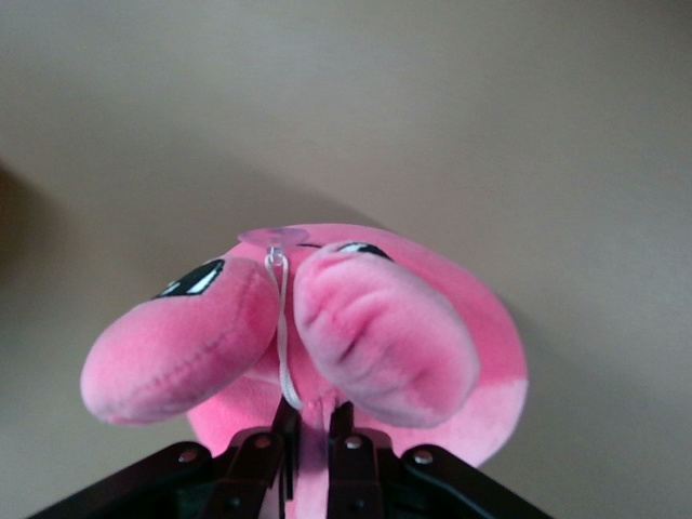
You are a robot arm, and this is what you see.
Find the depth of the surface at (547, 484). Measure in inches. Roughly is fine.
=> 12 in
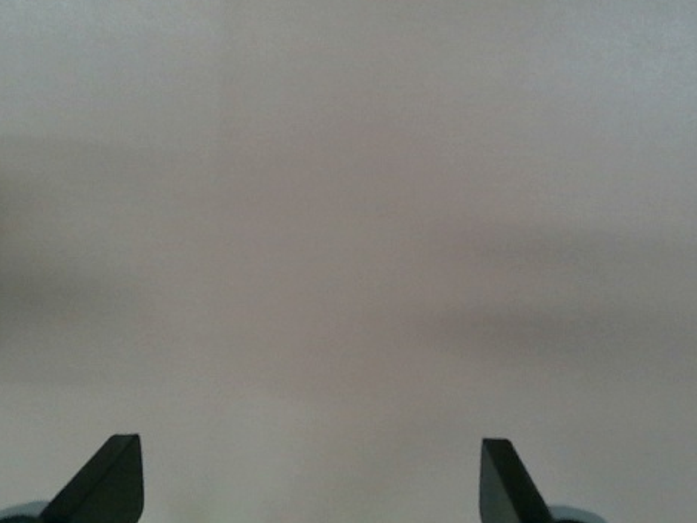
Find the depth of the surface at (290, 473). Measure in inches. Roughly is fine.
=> 26 in
